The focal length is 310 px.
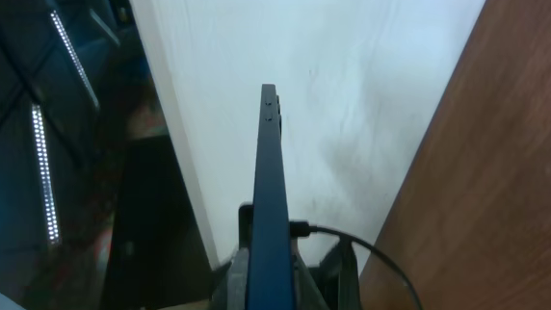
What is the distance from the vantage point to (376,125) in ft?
1.542

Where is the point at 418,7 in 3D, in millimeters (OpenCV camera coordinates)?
(162, -167, 348)

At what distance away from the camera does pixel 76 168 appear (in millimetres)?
2288

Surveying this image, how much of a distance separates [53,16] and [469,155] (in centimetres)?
306.5

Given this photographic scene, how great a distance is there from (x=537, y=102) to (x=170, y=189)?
1.161 meters

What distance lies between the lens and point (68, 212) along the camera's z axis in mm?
2169

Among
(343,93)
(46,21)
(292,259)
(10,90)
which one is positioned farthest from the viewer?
(46,21)

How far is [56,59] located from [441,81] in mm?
2997

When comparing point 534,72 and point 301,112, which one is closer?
point 534,72

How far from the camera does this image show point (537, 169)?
32.3 centimetres

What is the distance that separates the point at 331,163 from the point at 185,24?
30.7 cm

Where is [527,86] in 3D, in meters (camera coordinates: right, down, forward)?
(0.264, -0.072, 0.323)

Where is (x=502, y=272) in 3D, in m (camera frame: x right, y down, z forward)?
(0.283, 0.147, 0.389)

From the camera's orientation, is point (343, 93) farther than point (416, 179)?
No

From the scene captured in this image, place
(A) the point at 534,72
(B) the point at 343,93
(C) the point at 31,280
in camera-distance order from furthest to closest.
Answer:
(C) the point at 31,280 → (B) the point at 343,93 → (A) the point at 534,72

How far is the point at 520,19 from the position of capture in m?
0.320

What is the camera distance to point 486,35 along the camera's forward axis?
0.363m

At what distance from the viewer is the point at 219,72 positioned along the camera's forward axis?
0.358 meters

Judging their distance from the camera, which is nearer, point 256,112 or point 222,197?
point 256,112

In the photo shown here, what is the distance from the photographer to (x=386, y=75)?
16.03 inches

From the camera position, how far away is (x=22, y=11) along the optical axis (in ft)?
7.367

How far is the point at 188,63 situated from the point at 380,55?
231 millimetres

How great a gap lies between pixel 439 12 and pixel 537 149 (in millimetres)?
183
